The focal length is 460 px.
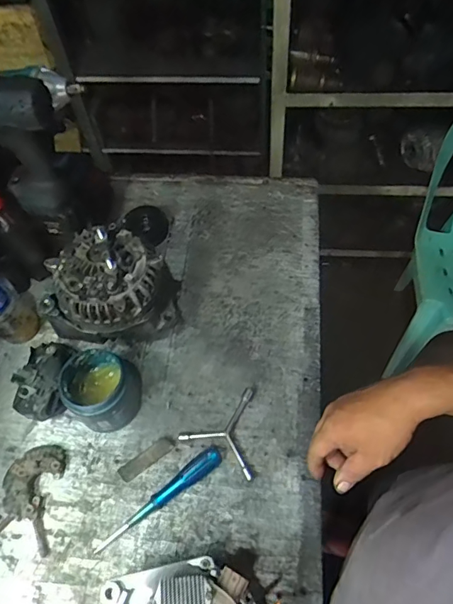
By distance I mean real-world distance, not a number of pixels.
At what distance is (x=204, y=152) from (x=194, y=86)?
0.874 feet

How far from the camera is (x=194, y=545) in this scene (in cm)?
59.9

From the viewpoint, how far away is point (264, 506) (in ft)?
2.020

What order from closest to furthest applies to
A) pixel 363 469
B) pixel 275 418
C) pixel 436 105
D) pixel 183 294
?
pixel 363 469
pixel 275 418
pixel 183 294
pixel 436 105

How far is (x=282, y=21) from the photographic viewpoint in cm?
118.0

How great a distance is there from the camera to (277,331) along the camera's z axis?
0.757 metres

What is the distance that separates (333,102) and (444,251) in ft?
1.840

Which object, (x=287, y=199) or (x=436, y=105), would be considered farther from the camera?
(x=436, y=105)

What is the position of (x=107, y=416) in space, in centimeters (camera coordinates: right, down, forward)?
(-16.2, 15.6, 62.7)

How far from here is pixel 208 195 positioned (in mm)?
941

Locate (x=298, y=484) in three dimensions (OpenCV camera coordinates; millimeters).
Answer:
(98, 249, 627)

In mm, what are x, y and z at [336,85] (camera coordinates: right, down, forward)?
(310, -607, 1289)

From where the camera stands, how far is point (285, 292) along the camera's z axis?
0.803 m

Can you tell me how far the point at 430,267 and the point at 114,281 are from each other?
1.080 m

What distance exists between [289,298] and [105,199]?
406mm

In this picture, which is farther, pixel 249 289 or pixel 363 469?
pixel 249 289

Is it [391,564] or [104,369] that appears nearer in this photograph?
[391,564]

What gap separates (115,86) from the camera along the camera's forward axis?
162.7 centimetres

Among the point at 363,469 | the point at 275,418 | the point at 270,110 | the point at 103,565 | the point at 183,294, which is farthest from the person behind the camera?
the point at 270,110

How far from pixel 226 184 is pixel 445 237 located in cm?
83.8

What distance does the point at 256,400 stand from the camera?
695mm

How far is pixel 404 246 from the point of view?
5.929 feet

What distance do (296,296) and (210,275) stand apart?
15.6cm
